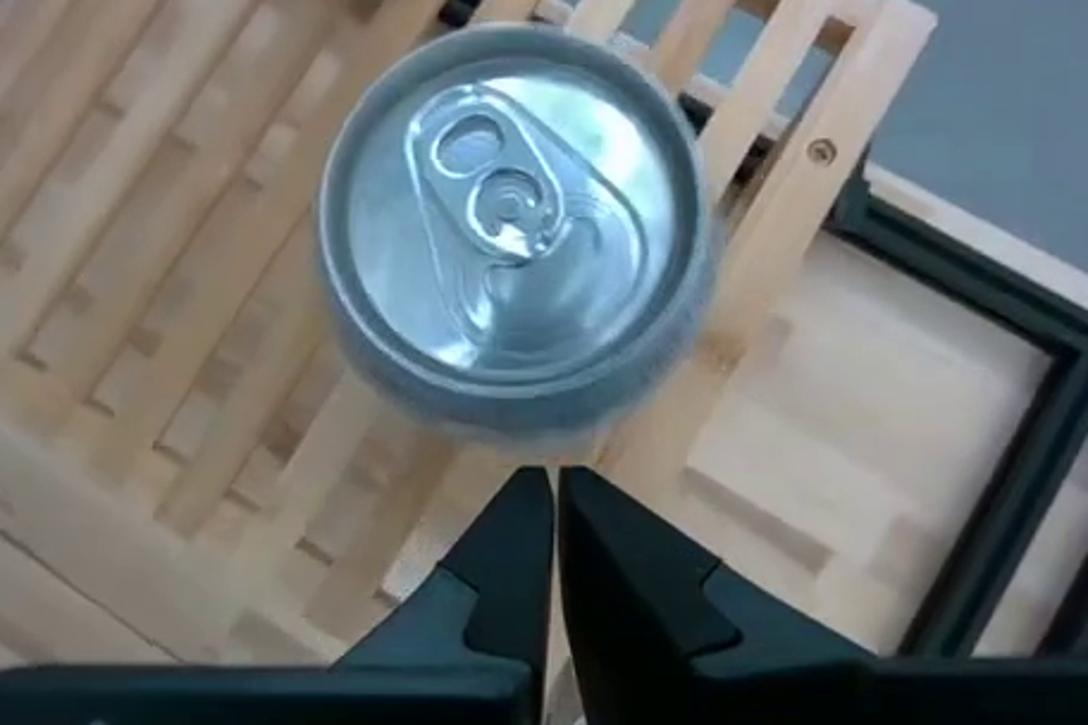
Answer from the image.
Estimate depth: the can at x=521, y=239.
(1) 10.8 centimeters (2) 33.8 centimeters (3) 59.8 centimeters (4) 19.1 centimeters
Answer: (1)
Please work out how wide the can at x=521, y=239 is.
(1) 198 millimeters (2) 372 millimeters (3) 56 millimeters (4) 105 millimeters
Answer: (3)
